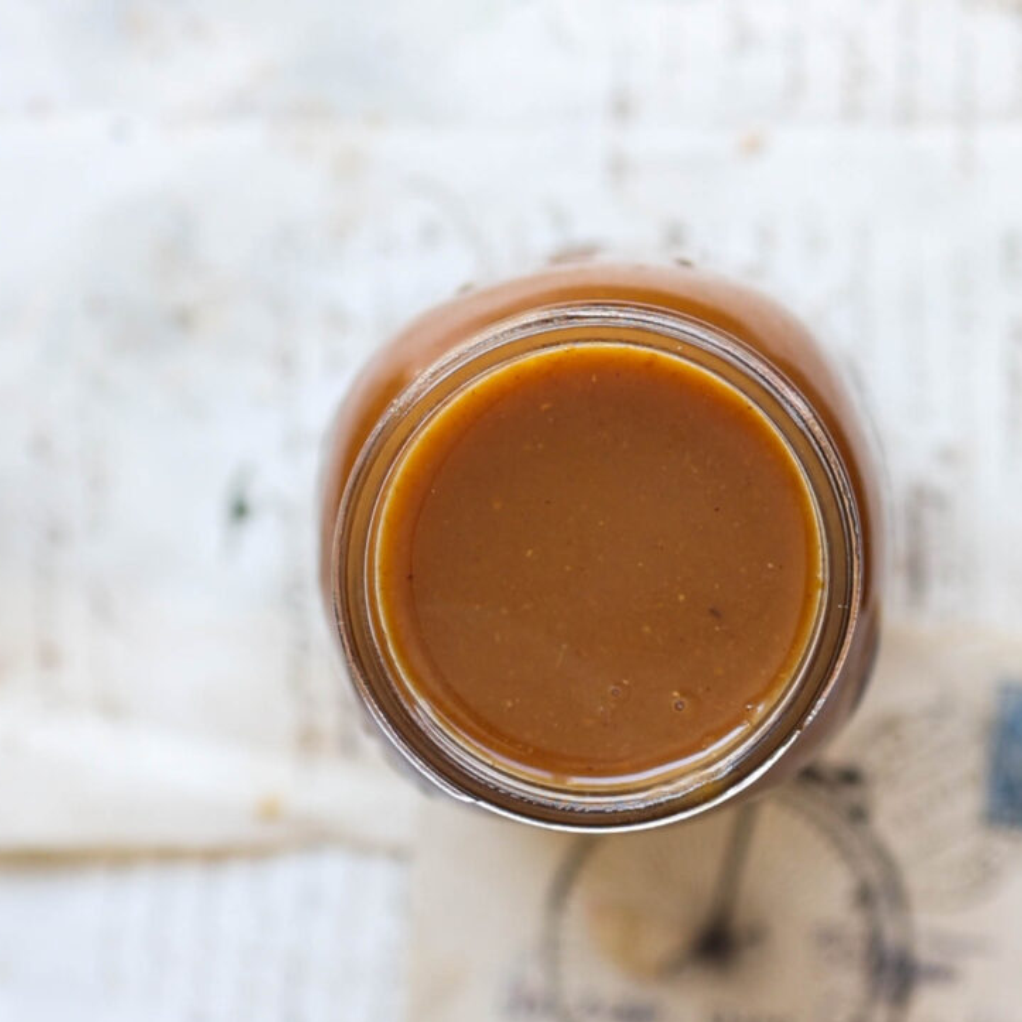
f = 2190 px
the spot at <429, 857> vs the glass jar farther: the spot at <429, 857>
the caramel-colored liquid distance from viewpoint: 287 millimetres
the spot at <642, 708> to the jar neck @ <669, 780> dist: 10 millimetres
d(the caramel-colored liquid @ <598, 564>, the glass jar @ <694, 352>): 31 millimetres
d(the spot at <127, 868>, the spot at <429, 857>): 51 millimetres
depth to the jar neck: 286 millimetres
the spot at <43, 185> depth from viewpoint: 363 millimetres
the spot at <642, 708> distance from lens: 290 millimetres
